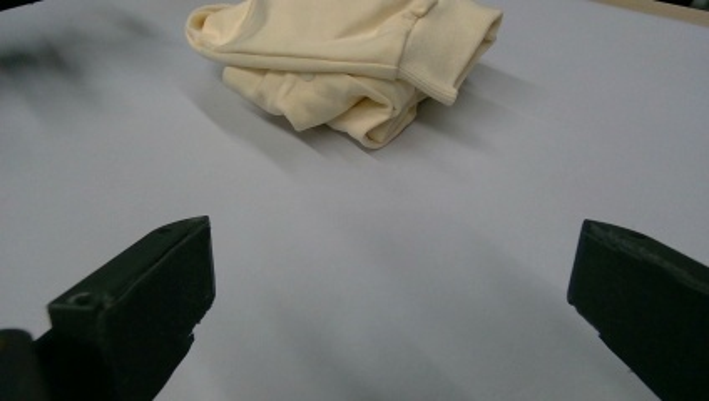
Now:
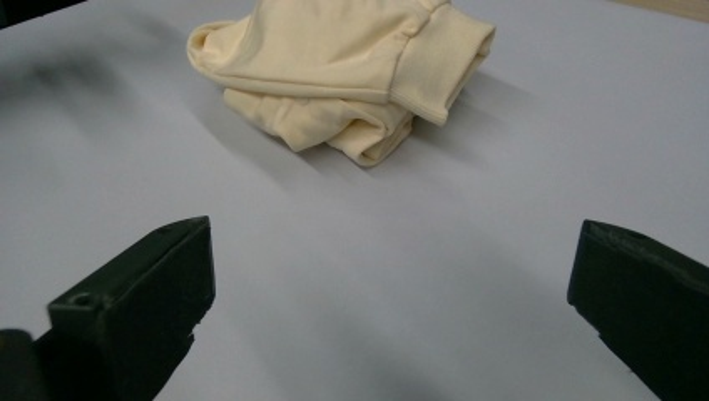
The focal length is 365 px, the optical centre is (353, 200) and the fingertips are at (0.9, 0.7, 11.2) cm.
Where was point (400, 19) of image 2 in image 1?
[408, 0]
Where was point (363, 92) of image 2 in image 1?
[372, 67]
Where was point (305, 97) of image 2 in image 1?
[310, 72]
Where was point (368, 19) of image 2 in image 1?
out of view
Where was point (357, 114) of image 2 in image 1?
[364, 90]
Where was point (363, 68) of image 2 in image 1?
[371, 43]
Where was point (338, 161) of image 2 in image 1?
[341, 144]
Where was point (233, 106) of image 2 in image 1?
[232, 84]
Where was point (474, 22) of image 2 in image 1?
[481, 7]
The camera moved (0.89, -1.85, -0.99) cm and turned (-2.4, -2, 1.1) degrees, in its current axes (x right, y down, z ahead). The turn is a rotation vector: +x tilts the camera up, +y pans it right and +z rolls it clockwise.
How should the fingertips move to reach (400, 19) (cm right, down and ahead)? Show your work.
Match in image 1: (408, 0)
Lens distortion: small
Corrected for the turn = (408, 0) rotated by (2.4, 2, -1.1) degrees = (418, -23)
Disparity in y = -23 - 19 = -42 px
Pixels from centre = -23 - 200 = -223 px
Depth = (focal length * move down - pixels from centre * move ahead) / disparity = (365 * (-1.85) - (-223) * (-0.99)) / (-42) = (-675.25 - 220.77) / (-42) = -896.02 / (-42) = 21.3 cm
Right of the camera = (x - centre x) * depth / focal length = (400 - 353) * 21.3 / 365 = 2.7 cm
Down from the camera = (y - centre y) * depth / focal length = (19 - 200) * 21.3 / 365 = -10.6 cm
Offset = (right, down, depth) - fingertips = (2.7, -10.6, 21.3) - (0.9, 0.7, 11.2) = (1.8, -11.3, 10.1) cm
Would the fingertips close on that exact spot? no
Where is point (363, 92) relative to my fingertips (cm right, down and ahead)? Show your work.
Match in image 1: (372, 67)
Lens distortion: small
Corrected for the turn = (372, 67) rotated by (2.4, 2, -1.1) degrees = (382, 49)
Disparity in y = 49 - 92 = -43 px
Pixels from centre = 49 - 200 = -151 px
Depth = (focal length * move down - pixels from centre * move ahead) / disparity = (365 * (-1.85) - (-151) * (-0.99)) / (-43) = (-675.25 - 149.49) / (-43) = -824.74 / (-43) = 19.2 cm
Right of the camera = (x - centre x) * depth / focal length = (363 - 353) * 19.2 / 365 = 0.5 cm
Down from the camera = (y - centre y) * depth / focal length = (92 - 200) * 19.2 / 365 = -5.7 cm
Offset = (right, down, depth) - fingertips = (0.5, -5.7, 19.2) - (0.9, 0.7, 11.2) = (-0.4, -6.4, 8.0) cm
Would the fingertips close on that exact spot? no
